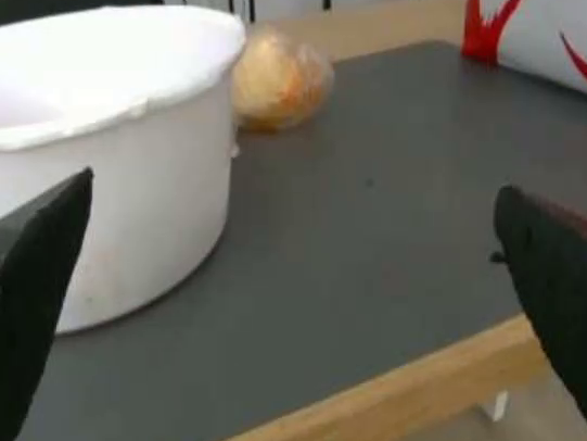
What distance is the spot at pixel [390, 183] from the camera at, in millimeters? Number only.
391
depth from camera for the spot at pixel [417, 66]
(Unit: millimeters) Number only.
607
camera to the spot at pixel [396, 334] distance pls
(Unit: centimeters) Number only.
27.1
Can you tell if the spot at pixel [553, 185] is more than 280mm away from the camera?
yes
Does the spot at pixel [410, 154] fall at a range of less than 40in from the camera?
yes
